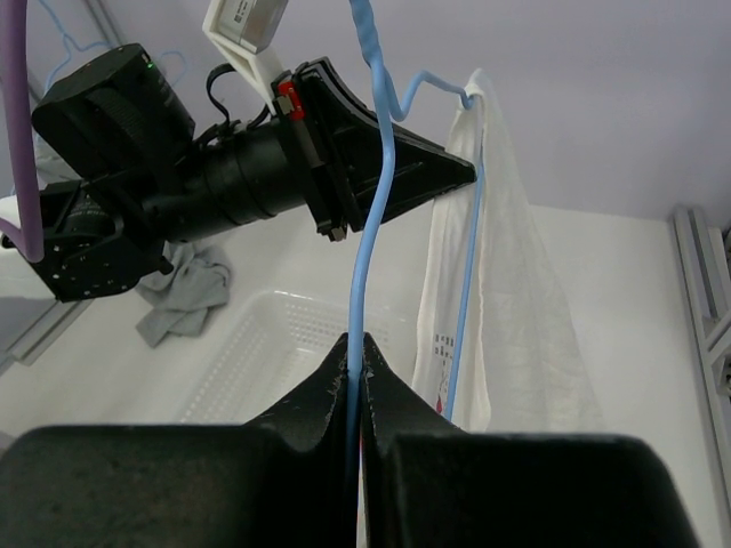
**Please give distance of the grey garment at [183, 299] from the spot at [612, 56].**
Around 764 millimetres.

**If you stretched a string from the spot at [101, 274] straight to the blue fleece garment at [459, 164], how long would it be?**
Not in this picture.

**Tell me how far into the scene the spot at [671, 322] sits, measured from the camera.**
Around 659 millimetres.

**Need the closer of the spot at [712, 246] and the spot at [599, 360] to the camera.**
The spot at [599, 360].

